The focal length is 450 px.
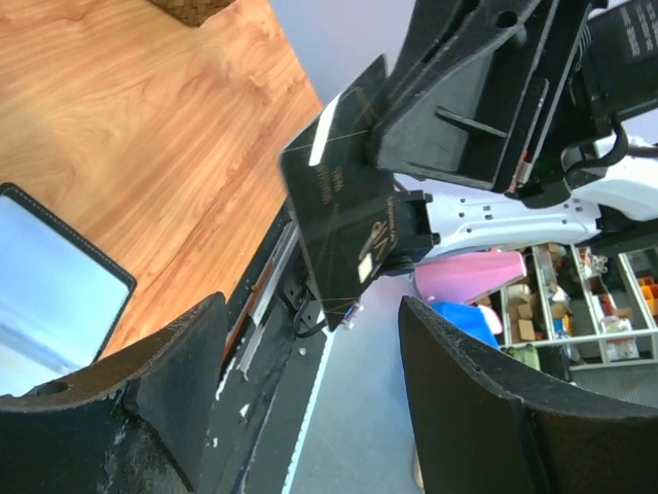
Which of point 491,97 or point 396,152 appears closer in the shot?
point 396,152

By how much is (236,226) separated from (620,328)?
479.2cm

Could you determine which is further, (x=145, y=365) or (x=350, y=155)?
(x=350, y=155)

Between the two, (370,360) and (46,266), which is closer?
(46,266)

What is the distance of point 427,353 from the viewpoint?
11.0cm

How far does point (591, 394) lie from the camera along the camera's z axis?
0.075 metres

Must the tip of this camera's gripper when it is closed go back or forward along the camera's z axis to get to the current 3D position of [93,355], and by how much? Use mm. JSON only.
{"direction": "forward", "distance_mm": 121}

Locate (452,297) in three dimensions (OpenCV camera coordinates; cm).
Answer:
(24.3, 10.1, 88.4)

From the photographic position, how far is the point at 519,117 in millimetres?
189

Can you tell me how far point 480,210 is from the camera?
1.591 feet

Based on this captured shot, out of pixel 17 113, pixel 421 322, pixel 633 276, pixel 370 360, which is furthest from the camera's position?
pixel 633 276

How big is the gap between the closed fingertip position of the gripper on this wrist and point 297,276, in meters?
0.357

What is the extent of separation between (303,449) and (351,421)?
11.1 centimetres

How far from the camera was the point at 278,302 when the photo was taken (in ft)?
1.555

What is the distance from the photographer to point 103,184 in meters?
0.316

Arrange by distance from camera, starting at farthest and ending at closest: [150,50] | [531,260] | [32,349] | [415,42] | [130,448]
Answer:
[531,260] → [150,50] → [32,349] → [415,42] → [130,448]

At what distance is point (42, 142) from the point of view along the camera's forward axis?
28.3 cm

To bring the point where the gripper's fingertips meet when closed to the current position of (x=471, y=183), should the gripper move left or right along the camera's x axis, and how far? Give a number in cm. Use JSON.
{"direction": "right", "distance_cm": 6.5}

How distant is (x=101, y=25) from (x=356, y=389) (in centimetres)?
47.6

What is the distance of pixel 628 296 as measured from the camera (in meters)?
4.390

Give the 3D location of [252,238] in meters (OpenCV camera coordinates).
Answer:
(-0.080, -0.009, 0.460)

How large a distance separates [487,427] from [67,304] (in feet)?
0.872

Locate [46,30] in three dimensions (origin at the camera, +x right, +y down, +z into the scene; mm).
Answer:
(-198, -152, 305)

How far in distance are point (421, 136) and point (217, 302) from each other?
0.089 meters

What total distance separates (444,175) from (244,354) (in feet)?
0.949

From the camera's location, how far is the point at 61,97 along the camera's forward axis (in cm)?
30.3

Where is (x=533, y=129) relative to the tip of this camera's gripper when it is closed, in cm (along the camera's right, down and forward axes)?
(9.2, -6.9, 4.1)
